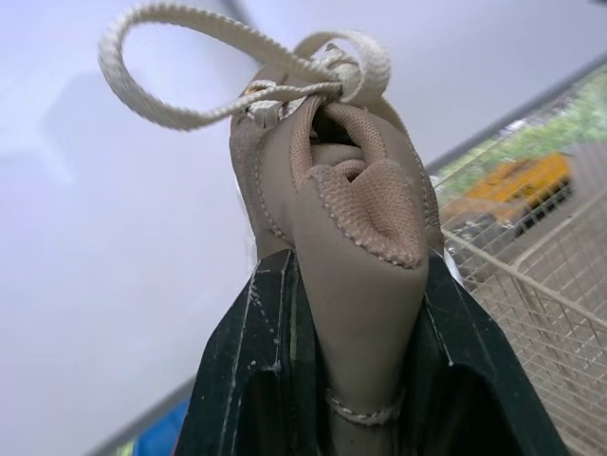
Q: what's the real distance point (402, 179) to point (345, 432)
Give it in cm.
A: Estimated: 4.6 cm.
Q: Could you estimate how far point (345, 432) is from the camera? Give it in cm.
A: Somewhere near 6.6 cm.
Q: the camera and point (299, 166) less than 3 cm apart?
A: No.
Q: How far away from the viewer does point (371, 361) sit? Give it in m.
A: About 0.062 m from the camera.
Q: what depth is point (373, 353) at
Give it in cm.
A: 6.1 cm.
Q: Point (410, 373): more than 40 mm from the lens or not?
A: Yes.
